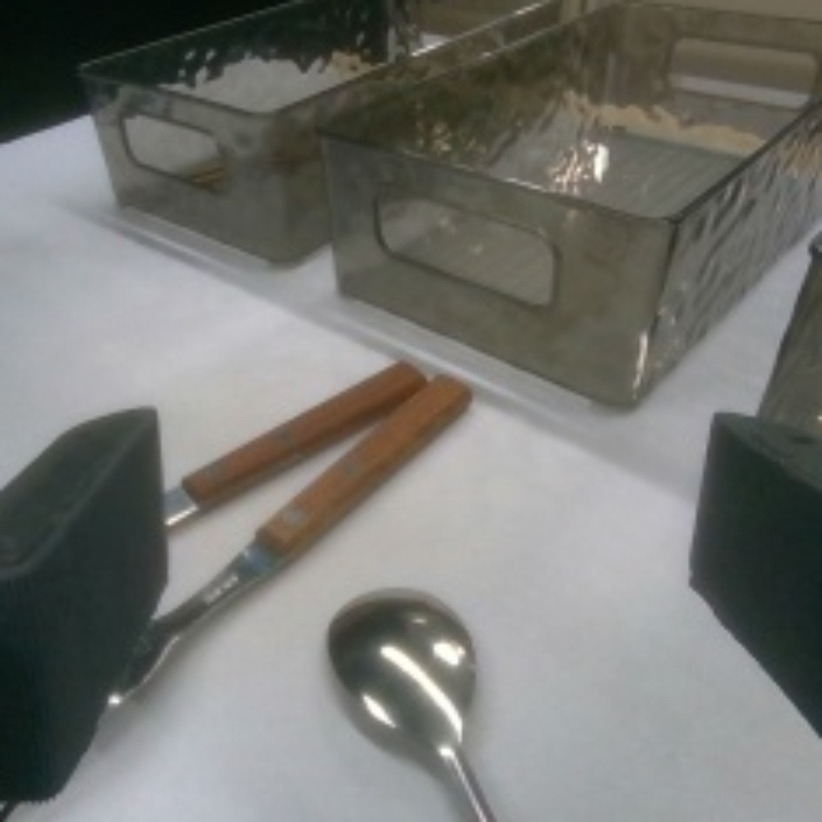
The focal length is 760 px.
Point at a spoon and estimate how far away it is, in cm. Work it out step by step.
Location: (400, 638)
Edge pixels: (357, 714), (468, 702)
Apparent span = sqrt((468 - 357)**2 + (714 - 702)**2) = 112 px
Actual span ~ 2.9 cm
Distance from the camera = focal length * actual span / apparent span = 760 * 2.9 / 112 = 19.7 cm
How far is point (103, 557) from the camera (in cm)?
7.7
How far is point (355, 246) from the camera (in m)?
0.33
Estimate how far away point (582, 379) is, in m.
0.28
